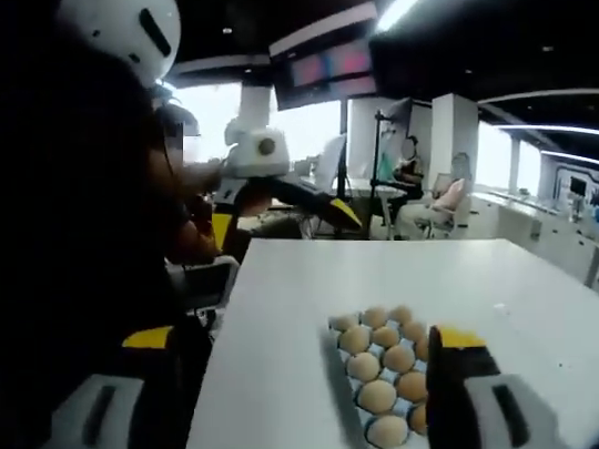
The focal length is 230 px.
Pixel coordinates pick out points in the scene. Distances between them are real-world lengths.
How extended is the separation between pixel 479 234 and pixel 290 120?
3758mm

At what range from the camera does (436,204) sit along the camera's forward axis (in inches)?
80.96

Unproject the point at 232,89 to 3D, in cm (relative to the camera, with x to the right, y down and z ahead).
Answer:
(-130.0, -259.1, 380.9)

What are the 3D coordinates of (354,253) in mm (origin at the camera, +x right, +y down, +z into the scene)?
(163, 86, 679)

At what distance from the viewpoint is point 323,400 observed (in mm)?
219

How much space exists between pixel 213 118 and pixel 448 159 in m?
4.515

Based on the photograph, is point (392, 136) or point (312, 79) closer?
point (312, 79)

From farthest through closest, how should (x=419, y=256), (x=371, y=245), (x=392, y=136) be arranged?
(x=392, y=136), (x=371, y=245), (x=419, y=256)

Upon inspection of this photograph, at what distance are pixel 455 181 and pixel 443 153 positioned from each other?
216.3 centimetres

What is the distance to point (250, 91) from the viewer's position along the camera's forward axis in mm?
3854

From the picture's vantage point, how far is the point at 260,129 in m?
0.265

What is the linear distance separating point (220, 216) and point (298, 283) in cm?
32.1

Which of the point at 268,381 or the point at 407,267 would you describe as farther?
the point at 407,267

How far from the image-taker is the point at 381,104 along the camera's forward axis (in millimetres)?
3857

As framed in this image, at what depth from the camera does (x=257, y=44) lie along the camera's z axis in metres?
2.690

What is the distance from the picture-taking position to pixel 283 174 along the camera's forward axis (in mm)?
290

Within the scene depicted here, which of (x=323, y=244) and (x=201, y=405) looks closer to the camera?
(x=201, y=405)

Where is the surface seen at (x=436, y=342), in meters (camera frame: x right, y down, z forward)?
(0.063, 0.055, 0.084)

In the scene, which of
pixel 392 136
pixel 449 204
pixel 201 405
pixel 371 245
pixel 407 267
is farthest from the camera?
pixel 449 204

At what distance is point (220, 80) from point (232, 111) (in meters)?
0.697

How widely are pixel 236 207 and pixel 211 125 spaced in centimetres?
453.1

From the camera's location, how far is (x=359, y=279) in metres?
0.522

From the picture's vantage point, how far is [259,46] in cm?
272.8
